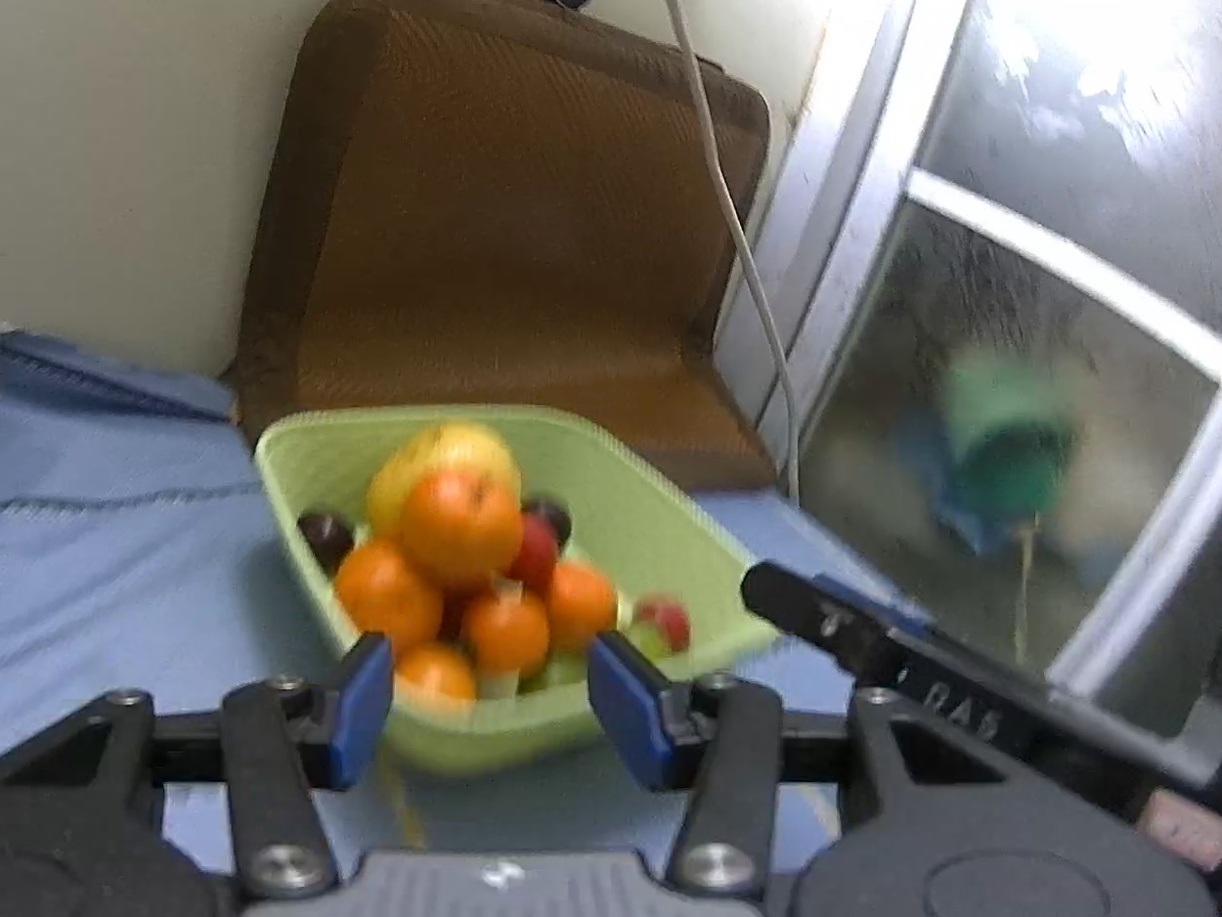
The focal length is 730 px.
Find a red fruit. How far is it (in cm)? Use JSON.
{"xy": [660, 608], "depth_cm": 29.7}
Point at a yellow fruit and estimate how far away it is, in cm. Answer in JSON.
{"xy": [459, 445], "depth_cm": 28.9}
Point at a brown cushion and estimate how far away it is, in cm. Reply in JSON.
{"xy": [492, 215], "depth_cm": 43.2}
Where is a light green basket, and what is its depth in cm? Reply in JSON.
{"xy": [638, 529], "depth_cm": 33.7}
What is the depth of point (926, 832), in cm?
5.8
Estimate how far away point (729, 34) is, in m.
0.46
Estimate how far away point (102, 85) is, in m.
0.30
